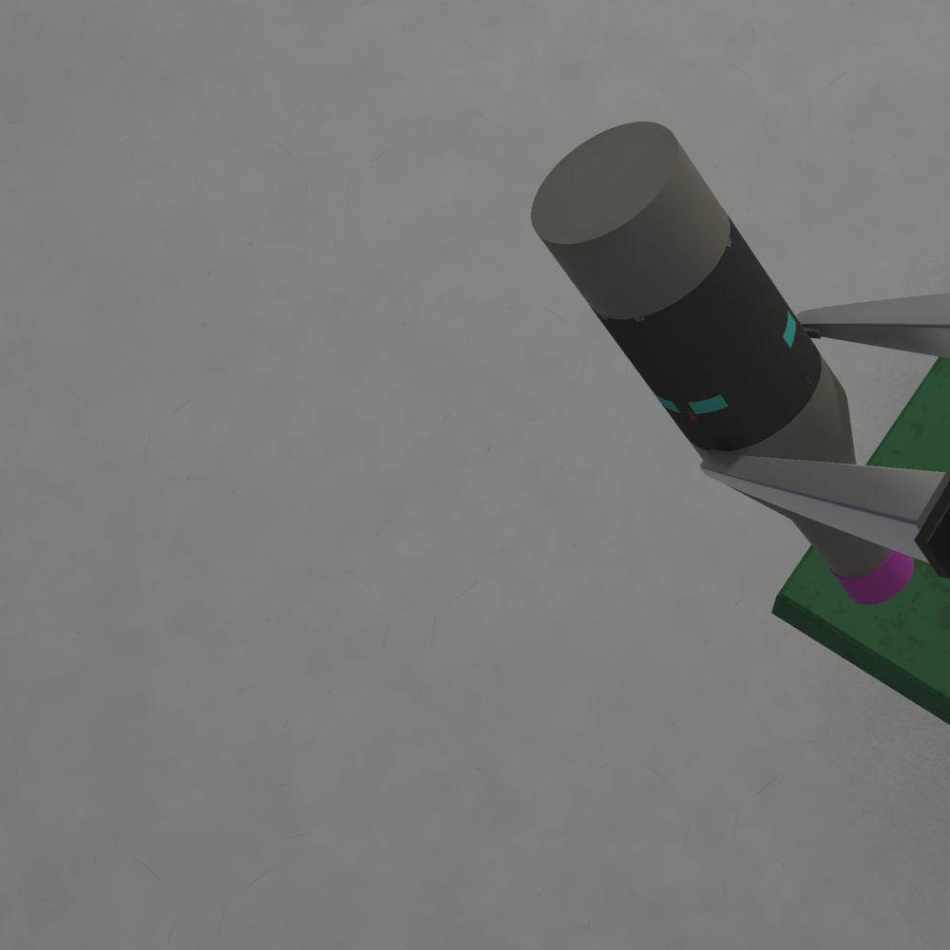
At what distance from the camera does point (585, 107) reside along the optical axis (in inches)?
94.79

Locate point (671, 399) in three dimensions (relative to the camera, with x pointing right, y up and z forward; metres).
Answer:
(0.073, 0.028, 1.004)

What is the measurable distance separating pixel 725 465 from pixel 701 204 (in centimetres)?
10.4

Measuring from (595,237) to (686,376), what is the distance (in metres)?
0.073

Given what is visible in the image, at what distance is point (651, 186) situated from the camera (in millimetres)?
947

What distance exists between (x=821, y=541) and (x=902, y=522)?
14.3 centimetres

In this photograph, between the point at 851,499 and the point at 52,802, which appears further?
the point at 52,802

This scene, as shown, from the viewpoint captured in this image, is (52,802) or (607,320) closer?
(607,320)

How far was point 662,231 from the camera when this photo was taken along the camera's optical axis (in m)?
0.948

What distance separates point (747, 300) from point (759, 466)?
0.202 ft

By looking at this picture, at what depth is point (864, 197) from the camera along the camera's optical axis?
2.374m

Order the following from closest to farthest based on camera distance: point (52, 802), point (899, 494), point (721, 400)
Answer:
point (899, 494) → point (721, 400) → point (52, 802)

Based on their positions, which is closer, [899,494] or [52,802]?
[899,494]

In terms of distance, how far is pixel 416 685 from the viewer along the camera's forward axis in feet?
7.240

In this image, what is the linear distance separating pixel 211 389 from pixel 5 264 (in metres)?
0.219

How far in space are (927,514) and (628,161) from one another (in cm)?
16.6

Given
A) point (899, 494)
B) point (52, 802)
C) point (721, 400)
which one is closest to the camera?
point (899, 494)

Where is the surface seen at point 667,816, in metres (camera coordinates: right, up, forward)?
(0.154, -0.273, 2.165)

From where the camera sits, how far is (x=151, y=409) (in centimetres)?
229.9

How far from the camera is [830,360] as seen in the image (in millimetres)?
2315

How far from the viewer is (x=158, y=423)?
7.527ft

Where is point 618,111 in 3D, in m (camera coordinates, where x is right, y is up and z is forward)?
(0.128, 0.323, 2.406)

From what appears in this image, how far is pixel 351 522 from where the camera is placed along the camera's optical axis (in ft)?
7.415
